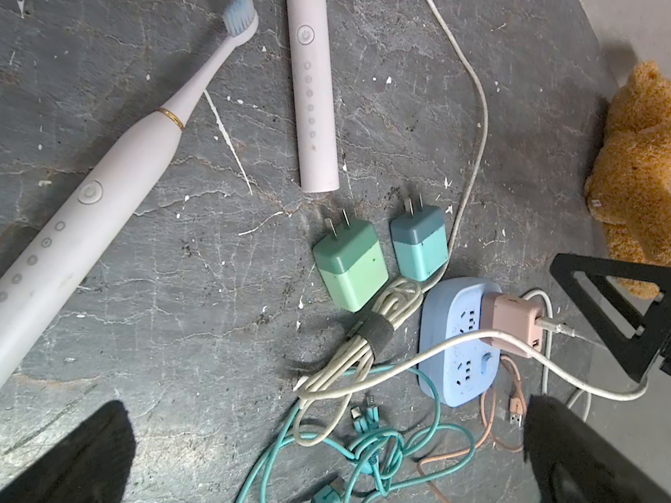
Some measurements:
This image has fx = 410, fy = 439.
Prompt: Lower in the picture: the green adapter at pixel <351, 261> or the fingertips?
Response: The fingertips

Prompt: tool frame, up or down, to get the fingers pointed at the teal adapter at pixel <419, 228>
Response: down

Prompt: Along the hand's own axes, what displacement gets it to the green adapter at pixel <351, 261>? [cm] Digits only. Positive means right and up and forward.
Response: 1.3, -6.3, 15.4

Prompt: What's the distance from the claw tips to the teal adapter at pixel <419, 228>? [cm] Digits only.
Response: 22.5

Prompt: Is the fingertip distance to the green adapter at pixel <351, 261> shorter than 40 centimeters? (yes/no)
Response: Yes

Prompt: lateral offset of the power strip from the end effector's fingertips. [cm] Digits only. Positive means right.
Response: 11.4

